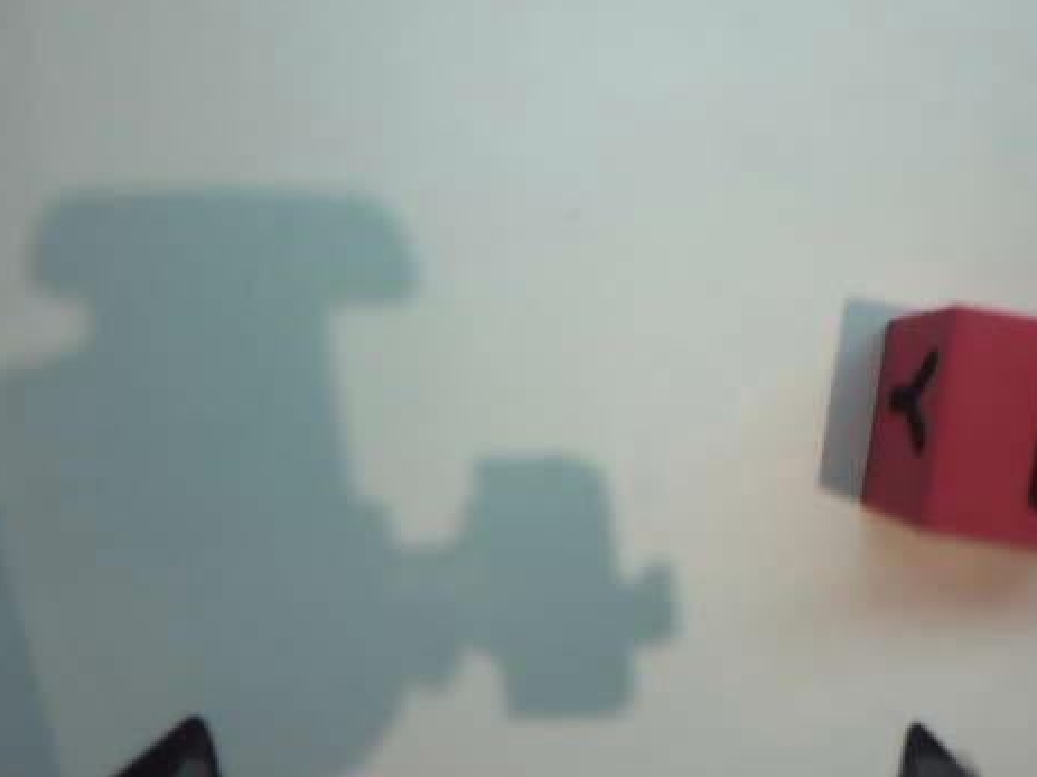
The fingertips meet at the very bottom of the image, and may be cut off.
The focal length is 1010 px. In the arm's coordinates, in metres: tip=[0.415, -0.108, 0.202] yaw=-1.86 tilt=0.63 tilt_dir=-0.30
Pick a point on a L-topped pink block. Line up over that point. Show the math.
L-topped pink block: pixel (1015, 435)
Spot straight below the gripper: (605, 584)
Gap right in the picture ≈ 0.086 m
Gap up in the picture ≈ 0.038 m
Picture right, in the arm's axes = (cos(yaw), sin(yaw)) = (cos(-1.86), sin(-1.86)) = (-0.285, -0.958)
Picture up, in the arm's axes = (-sin(yaw), cos(yaw)) = (0.958, -0.285)
Move = gap right · picture right + gap up · picture up = 0.086 · (-0.285, -0.958) + 0.038 · (0.958, -0.285) = (0.012, -0.093) m
New position = tip + move = (0.415, -0.108) + (0.012, -0.093) = (0.427, -0.201) m
Length of the move = √(0.012² + (-0.093)²) = 0.094 m
Lined up before moving (within 0.02 m)? 0.094 ≥ 0.02, so no
